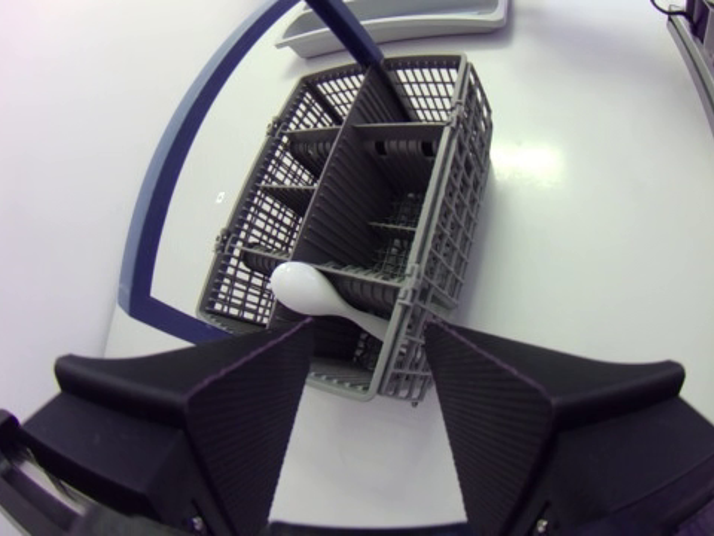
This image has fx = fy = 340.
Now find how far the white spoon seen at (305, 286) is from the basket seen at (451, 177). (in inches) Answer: around 4.0 inches
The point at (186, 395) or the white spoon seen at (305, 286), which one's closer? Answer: the point at (186, 395)
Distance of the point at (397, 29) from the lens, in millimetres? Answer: around 362 millimetres
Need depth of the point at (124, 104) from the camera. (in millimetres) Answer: around 506 millimetres
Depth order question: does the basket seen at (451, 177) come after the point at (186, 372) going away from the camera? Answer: yes
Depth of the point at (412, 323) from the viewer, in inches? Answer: around 6.5 inches
